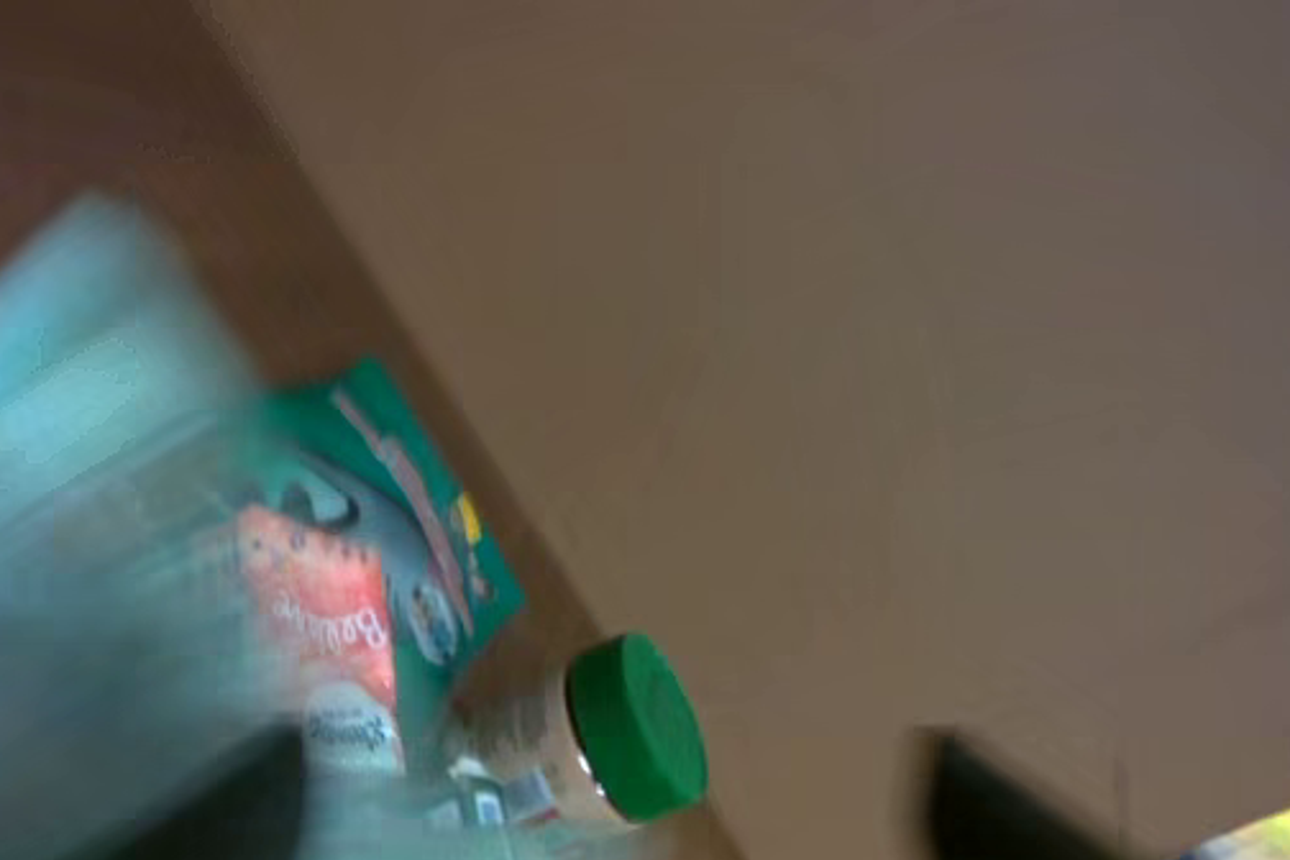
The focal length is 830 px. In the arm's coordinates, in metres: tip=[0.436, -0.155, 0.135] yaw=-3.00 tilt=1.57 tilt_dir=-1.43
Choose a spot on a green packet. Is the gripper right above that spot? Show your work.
Green packet: at (339, 431)
Where the gripper would land: below the picture
Offset right in the picture ≈ -0.011 m
Offset up in the picture ≈ 0.214 m
Picture right, in the arm's axes = (cos(yaw), sin(yaw)) = (cos(-3.00), sin(-3.00)) = (-0.990, -0.141)
Picture up, in the arm's axes = (-sin(yaw), cos(yaw)) = (0.141, -0.990)
Move = offset right × picture right + offset up × picture up = -0.011 × (-0.990, -0.141) + 0.214 × (0.141, -0.990) = (0.041, -0.210) m
Goal = tip + move = (0.436, -0.155) + (0.041, -0.210) = (0.477, -0.365) m
Distance to move = √(0.041² + (-0.210)²) = 0.214 m
Lined up (within 0.02 m)? 0.214 ≥ 0.02, so no
